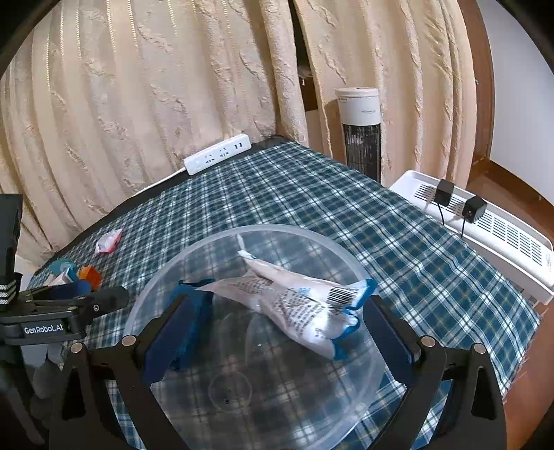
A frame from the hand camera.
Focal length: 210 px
<question>Quick sanity check: pixel (445,270) more than 11 in out from the camera?</question>
<answer>no</answer>
<question>Less than 40 in between the lens and pixel (210,115)?</question>
<answer>yes</answer>
<question>For this image, determine the depth of pixel (105,147). Reply in plain English.</question>
<answer>Pixel (105,147) appears at a camera distance of 15.4 in.</answer>
<question>depth of pixel (203,135)
Reply in plain English.</question>
<answer>The range from the camera to pixel (203,135) is 19.9 in.</answer>
<question>Need depth of pixel (244,351) from the camera. Reply in plain English.</question>
<answer>The camera is separated from pixel (244,351) by 6.2 in.</answer>
<question>distance from camera to pixel (204,262)? Reply in plain English.</question>
<answer>Along the camera's viewing axis, pixel (204,262) is 9.0 in out.</answer>
<question>If I'm looking through this camera, how far away is pixel (236,256)? Reply in plain English.</question>
<answer>The photo places pixel (236,256) at a depth of 9.2 in.</answer>
<question>What distance separates pixel (204,262) from pixel (203,135)? Reply in plain English.</question>
<answer>The distance from pixel (204,262) to pixel (203,135) is 16.7 in.</answer>
